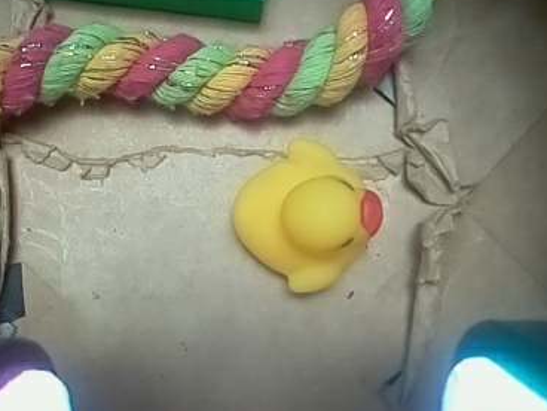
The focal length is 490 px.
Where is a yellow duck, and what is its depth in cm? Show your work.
Pixel: (306, 218)
Edges: (260, 172), (352, 259)
Apparent size = √((352 - 260)² + (259 - 172)²) = 127 px
Physical size ≈ 3.0 cm
Depth = focal length × physical size / apparent size = 490 × 3.0 / 127 = 11.6 cm
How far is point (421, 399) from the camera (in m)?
0.123
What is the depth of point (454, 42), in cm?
13.3
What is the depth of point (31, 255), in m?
0.125
